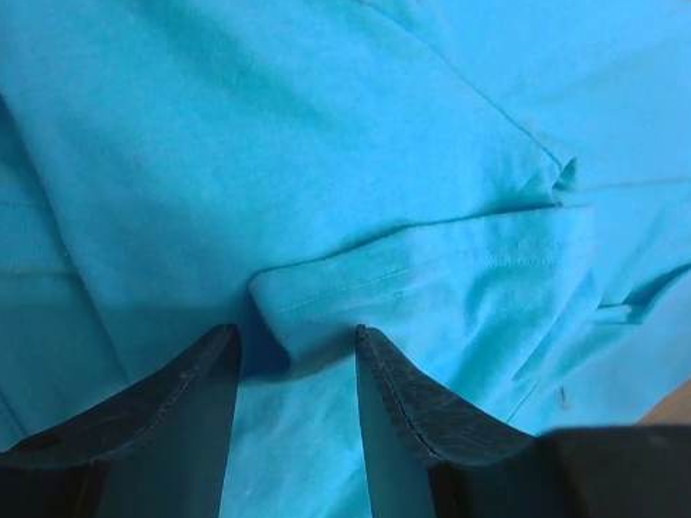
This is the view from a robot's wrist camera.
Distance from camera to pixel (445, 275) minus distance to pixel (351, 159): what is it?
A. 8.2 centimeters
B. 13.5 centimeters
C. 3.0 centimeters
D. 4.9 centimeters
C.
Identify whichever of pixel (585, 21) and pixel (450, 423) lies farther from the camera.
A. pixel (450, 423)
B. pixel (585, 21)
B.
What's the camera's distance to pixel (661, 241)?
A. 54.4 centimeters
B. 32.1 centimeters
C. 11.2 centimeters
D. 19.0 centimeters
B.
